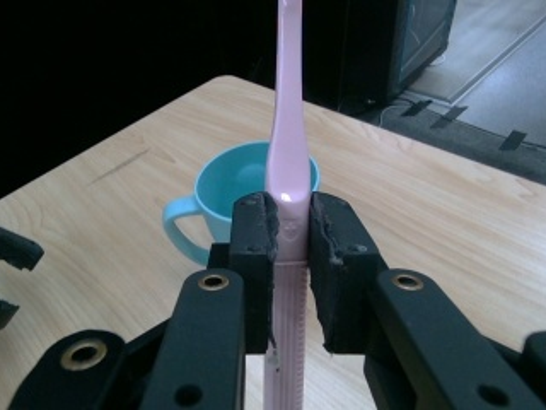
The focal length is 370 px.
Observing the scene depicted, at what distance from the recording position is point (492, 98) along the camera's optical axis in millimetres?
1621

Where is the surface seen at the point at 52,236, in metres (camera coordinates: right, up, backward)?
(-0.233, -0.033, -0.380)

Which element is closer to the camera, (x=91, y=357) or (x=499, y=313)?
(x=91, y=357)

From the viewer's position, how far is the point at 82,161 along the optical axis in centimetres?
47.2

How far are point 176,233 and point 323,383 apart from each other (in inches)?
5.78

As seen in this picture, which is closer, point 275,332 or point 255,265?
point 255,265

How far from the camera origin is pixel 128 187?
425mm

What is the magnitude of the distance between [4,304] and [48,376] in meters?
0.227

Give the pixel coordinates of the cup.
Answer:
[239,192]

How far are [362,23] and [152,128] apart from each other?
3.690ft

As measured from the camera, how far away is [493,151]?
4.537 ft

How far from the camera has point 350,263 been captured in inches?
2.88

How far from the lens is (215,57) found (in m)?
1.227

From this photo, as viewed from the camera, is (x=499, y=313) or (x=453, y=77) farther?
(x=453, y=77)

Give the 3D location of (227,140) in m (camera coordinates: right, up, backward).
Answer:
(-0.058, 0.081, -0.468)

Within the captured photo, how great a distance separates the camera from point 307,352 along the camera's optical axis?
27.1cm

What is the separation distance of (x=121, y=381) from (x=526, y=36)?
2.536 m

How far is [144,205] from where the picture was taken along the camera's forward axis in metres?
0.400
